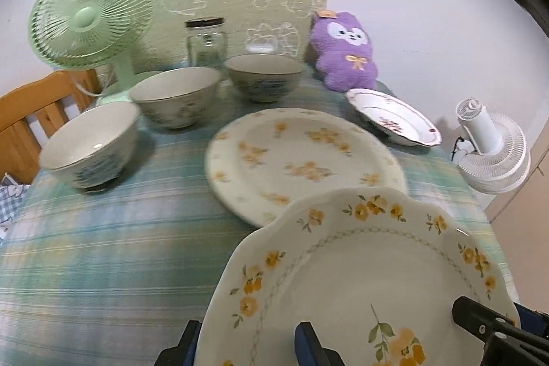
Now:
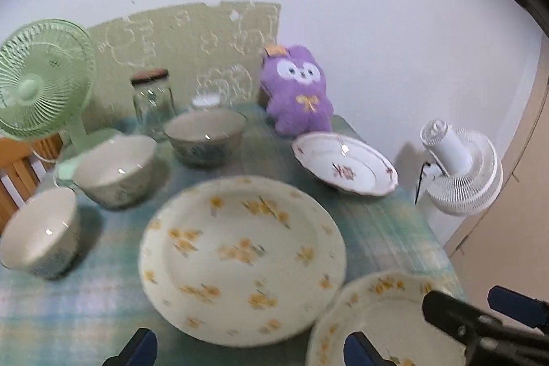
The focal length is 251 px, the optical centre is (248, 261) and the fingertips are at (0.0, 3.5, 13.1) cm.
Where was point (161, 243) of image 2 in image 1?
[230, 151]
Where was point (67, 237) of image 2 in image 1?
[124, 141]
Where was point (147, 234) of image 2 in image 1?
[213, 143]
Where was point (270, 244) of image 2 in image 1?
[334, 168]
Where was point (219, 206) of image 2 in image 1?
[283, 130]
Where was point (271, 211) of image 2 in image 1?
[333, 141]
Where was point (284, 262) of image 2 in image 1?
[349, 183]
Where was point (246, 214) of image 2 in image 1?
[308, 141]
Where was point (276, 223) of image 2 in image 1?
[339, 152]
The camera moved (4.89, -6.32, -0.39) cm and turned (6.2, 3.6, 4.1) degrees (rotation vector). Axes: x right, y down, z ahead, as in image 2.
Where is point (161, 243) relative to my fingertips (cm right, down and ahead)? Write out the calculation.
Match in image 1: (230, 151)
Lens distortion: too large to triangulate
Depth by eye: about 24.3 cm
Right of the camera: about -8.9 cm
Down from the camera: about -1.8 cm
Offset = (right, down, depth) - fingertips = (-8.9, -1.8, 24.3) - (0.0, 3.5, 13.1) = (-8.9, -5.3, 11.2) cm
Between the fingers? no
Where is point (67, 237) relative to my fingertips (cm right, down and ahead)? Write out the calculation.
Match in image 1: (124, 141)
Lens distortion: too large to triangulate
Depth by eye: about 21.4 cm
Right of the camera: about -19.2 cm
Down from the camera: about -2.6 cm
Offset = (right, down, depth) - fingertips = (-19.2, -2.6, 21.4) - (0.0, 3.5, 13.1) = (-19.2, -6.1, 8.3) cm
Between the fingers? no
